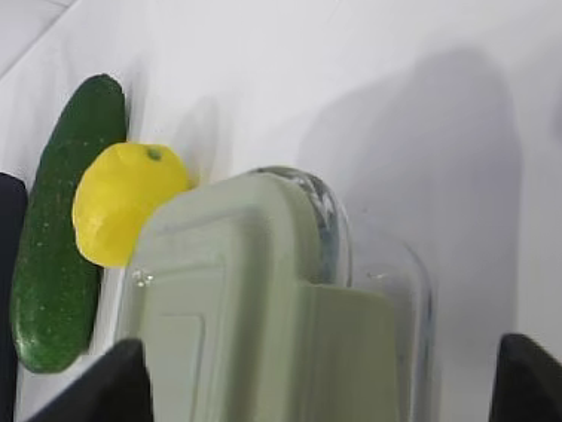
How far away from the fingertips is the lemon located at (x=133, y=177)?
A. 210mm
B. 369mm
A
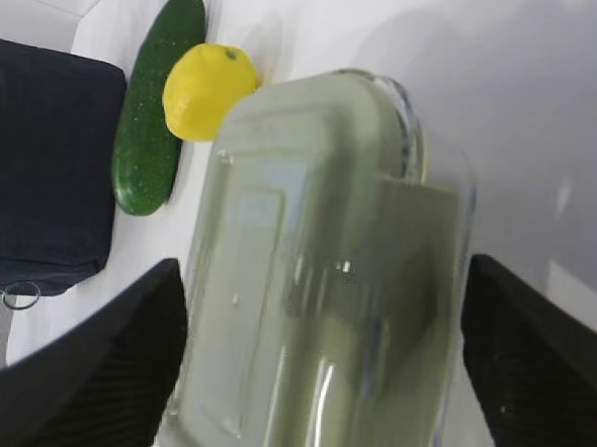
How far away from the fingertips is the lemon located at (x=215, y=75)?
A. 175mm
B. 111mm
A
